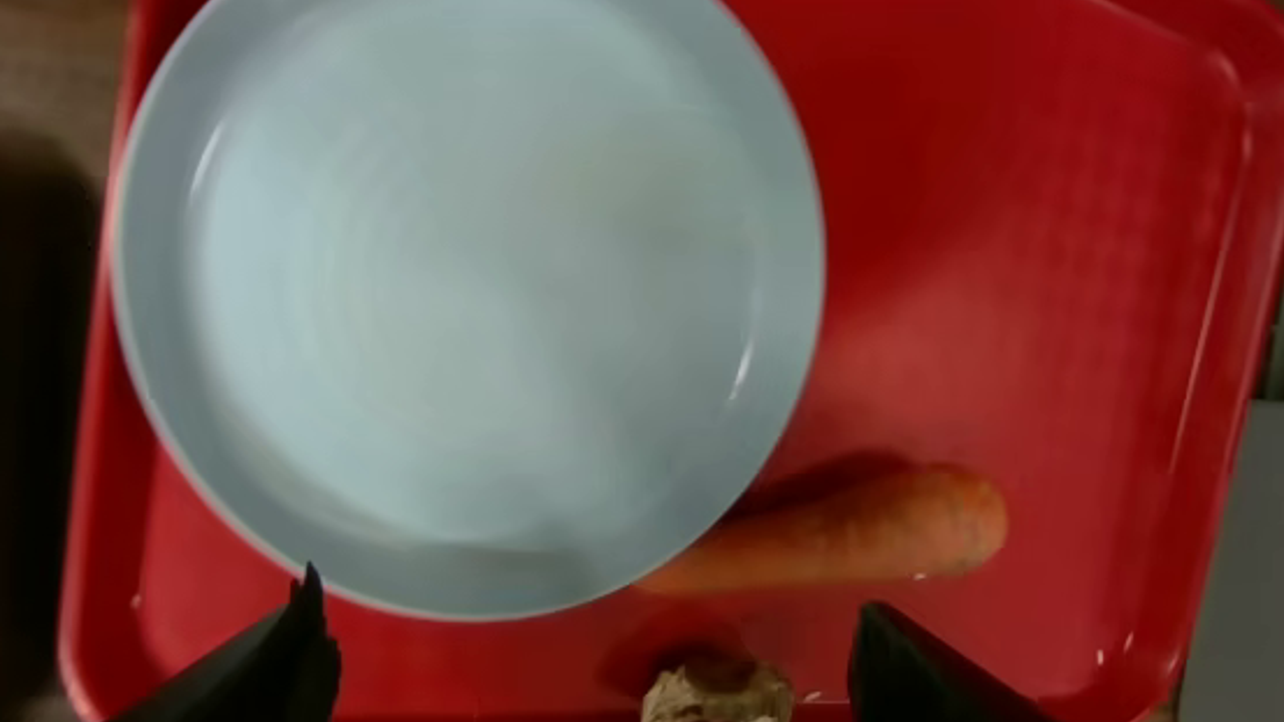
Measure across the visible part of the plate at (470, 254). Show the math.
Physical size ≈ 18.4 cm
Edges: (114, 286), (823, 286)
Size in the image = 823 - 114 = 709 px
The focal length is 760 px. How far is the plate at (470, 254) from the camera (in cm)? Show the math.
Distance from the camera = focal length * physical size / size in the image = 760 * 18.4 / 709 = 19.7 cm
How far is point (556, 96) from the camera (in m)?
0.21
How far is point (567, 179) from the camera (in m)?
0.21
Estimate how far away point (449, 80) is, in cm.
20.0
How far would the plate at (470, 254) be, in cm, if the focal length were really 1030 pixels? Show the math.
Distance from the camera = focal length * physical size / size in the image = 1030 * 18.4 / 709 = 26.7 cm
